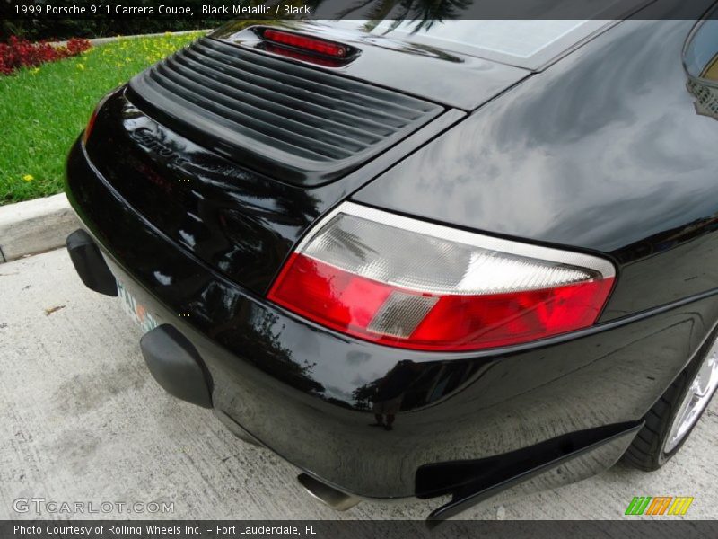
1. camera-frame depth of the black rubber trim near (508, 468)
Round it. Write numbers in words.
one hundred thirty-nine centimetres
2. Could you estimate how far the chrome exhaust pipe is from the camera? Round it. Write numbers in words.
one hundred forty-two centimetres
